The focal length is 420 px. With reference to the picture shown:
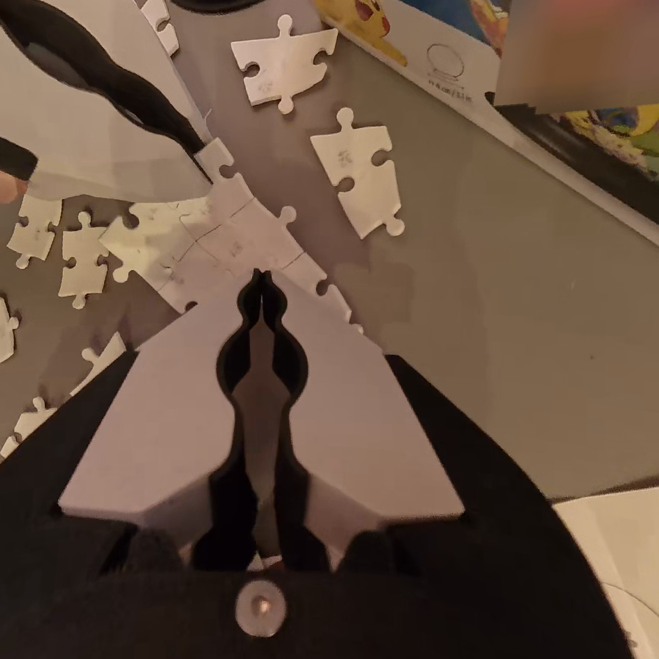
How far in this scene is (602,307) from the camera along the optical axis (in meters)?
0.133

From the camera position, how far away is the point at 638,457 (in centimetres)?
13.2

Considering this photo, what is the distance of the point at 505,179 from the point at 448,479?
0.329 ft

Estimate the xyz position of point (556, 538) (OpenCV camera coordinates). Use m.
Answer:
(0.031, 0.030, 0.068)

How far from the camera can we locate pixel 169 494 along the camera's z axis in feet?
0.208

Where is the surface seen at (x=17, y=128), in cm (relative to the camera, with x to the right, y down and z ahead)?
(-7.5, -4.8, 8.8)

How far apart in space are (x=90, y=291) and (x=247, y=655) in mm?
164

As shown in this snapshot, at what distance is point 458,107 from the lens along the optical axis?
137 millimetres

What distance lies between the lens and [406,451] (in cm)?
7.8

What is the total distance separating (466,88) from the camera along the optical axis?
0.403 feet

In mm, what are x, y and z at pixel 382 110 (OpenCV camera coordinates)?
(16, -74, 145)

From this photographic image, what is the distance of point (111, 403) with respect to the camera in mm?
76

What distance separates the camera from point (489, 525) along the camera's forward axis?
0.068m

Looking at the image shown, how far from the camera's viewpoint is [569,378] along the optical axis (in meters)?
0.135
